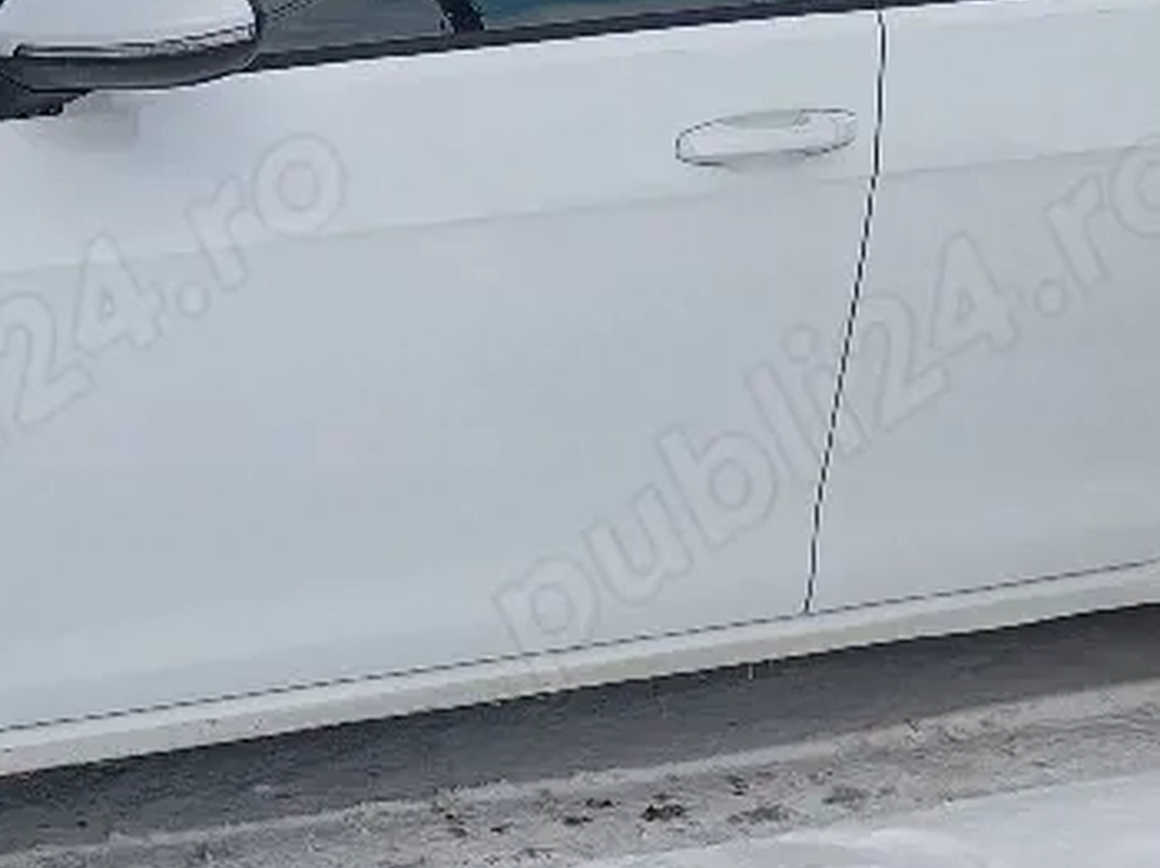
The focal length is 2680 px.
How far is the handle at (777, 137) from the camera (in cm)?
285.3
